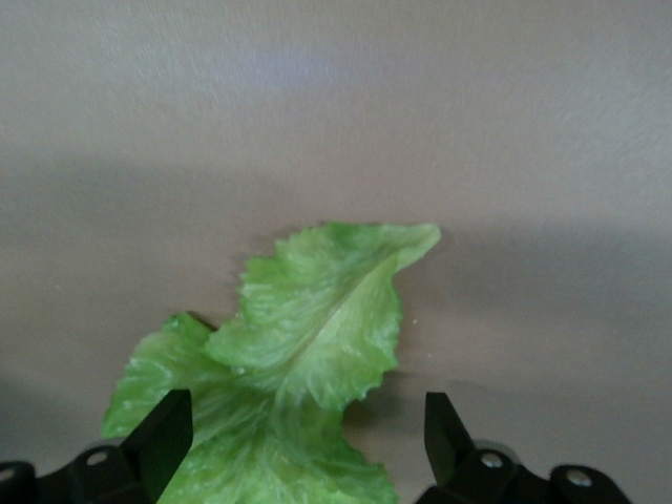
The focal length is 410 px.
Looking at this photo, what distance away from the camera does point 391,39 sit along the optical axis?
5.35 inches

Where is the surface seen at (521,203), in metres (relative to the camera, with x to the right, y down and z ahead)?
(0.065, -0.018, 0.145)

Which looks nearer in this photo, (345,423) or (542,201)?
(542,201)

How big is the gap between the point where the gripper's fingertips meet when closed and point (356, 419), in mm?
21

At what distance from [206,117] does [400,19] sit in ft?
0.25

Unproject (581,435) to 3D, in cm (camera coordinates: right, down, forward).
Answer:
(9.8, 7.3, 16.2)

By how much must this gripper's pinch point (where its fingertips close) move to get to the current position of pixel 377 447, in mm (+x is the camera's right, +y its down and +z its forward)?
(27, 22, 6)

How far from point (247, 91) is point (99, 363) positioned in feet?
0.42

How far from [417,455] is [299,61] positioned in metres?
0.16

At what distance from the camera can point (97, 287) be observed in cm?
16.3

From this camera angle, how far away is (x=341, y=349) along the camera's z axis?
146mm

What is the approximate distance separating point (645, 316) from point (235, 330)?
6.07 inches

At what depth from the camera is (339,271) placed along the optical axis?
0.489 ft

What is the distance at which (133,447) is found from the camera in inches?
4.46

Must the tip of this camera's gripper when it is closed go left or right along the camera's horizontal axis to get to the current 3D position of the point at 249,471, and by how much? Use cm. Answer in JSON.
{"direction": "left", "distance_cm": 2.4}

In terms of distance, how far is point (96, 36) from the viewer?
0.466 ft

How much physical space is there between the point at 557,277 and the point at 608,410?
0.06m

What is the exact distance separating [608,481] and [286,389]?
10.2 centimetres

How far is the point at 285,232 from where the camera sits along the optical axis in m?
0.15

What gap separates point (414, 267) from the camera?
15.2cm

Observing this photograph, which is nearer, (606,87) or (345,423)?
(606,87)

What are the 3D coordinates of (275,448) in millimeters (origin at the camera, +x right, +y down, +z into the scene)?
(-24, 75, 155)

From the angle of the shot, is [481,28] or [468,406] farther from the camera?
[468,406]

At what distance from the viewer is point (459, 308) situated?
0.15m

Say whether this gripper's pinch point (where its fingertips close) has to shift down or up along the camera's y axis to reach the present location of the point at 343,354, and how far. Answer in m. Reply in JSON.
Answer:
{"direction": "up", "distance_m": 0.024}
